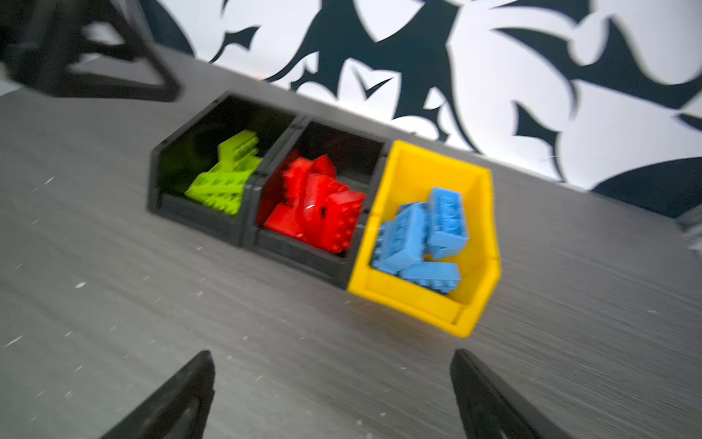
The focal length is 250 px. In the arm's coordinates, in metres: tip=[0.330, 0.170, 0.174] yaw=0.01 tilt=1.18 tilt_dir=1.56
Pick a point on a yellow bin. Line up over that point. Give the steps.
Yellow bin: pixel (478, 212)
Where the gripper would land: (330, 411)
Gap right in the picture ≈ 0.149 m
Gap up in the picture ≈ 0.153 m
Picture right, in the arm's axes = (cos(yaw), sin(yaw)) = (cos(0.01), sin(0.01)) = (1.000, 0.010)
Picture up, in the arm's axes = (-sin(yaw), cos(yaw)) = (-0.010, 1.000)
Move = gap right × picture right + gap up × picture up = 0.149 × (1.000, 0.010) + 0.153 × (-0.010, 1.000) = (0.147, 0.154) m
Goal = tip + move = (0.330, 0.170) + (0.147, 0.154) = (0.477, 0.324) m
Length of the move = √(0.147² + 0.154²) = 0.213 m
Lined up to begin with (within 0.02 m)? 0.213 ≥ 0.02, so no
